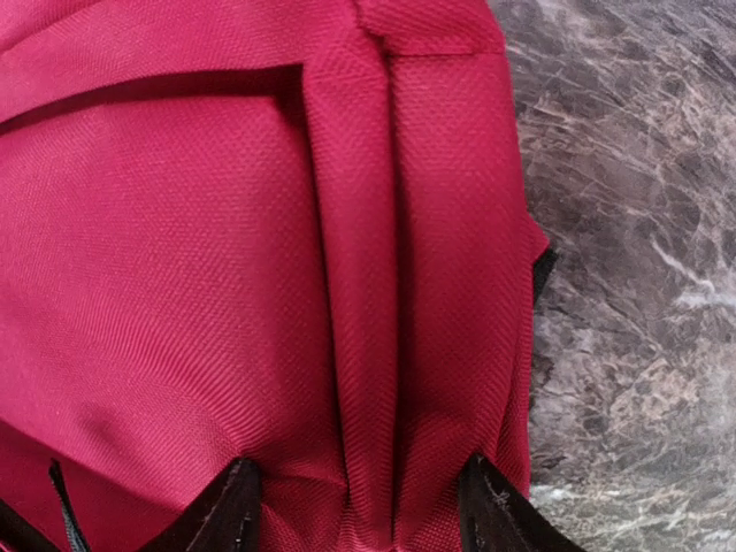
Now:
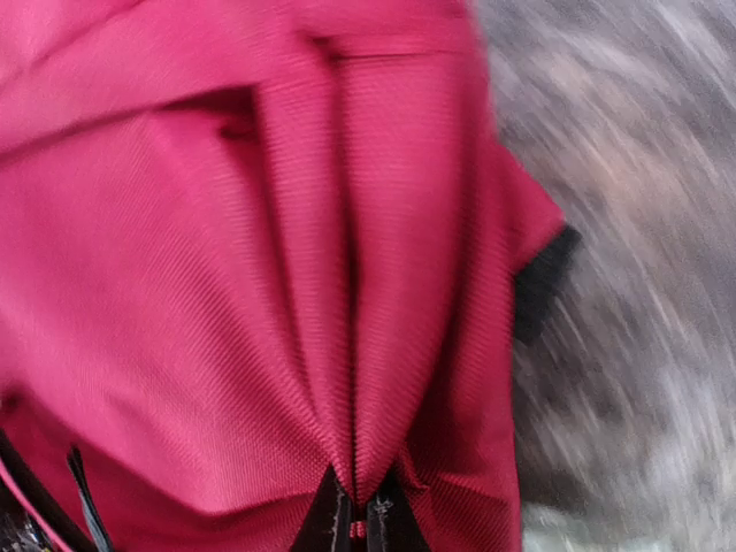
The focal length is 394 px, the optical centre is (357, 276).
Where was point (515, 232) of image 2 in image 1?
moved
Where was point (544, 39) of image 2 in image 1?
moved
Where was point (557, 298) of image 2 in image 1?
moved
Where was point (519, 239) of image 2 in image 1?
moved
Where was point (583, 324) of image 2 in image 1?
moved
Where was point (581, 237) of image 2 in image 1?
moved
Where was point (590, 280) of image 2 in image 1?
moved
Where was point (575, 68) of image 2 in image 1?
moved
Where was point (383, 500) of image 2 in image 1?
on the gripper
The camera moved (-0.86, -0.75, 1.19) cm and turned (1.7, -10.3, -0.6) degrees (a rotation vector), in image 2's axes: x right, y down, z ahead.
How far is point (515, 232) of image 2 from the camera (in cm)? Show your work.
Match in image 1: it moved, so can't triangulate
Estimated depth ≈ 7.6 cm
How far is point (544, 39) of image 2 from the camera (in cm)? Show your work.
Match in image 1: it moved, so can't triangulate
Estimated depth ≈ 7.2 cm
